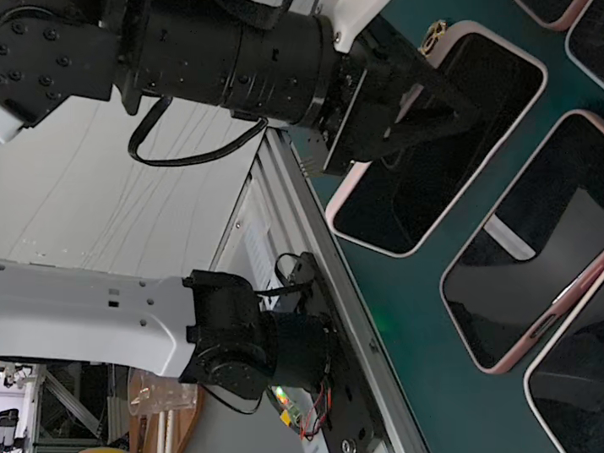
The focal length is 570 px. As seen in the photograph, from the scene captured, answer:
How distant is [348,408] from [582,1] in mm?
322

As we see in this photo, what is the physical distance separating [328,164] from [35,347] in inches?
9.72

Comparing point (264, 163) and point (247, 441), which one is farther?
point (264, 163)

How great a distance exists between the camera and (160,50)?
10.02 inches

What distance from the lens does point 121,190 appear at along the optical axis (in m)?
0.741

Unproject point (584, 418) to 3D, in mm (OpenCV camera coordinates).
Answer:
(140, 90, 326)

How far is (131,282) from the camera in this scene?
43.7 cm

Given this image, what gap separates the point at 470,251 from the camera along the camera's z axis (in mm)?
413

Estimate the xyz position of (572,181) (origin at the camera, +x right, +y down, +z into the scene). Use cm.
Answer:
(15.0, -2.6, 35.4)

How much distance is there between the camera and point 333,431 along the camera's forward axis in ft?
1.661

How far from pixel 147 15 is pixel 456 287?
0.906 ft

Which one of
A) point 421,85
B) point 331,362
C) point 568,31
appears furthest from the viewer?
point 331,362

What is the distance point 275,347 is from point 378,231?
0.126 m

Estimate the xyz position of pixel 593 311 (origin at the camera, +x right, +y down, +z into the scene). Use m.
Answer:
(0.148, 0.040, 0.331)

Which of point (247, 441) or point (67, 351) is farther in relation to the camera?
point (247, 441)

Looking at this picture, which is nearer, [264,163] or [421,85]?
[421,85]

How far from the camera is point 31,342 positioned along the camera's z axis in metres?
0.385

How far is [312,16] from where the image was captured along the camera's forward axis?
0.286m

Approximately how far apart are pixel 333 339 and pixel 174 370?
15.0 centimetres

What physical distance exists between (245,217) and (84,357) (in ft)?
1.229

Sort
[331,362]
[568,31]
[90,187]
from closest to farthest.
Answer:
1. [568,31]
2. [331,362]
3. [90,187]

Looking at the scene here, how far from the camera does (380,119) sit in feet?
0.978

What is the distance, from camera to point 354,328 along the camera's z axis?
20.48 inches
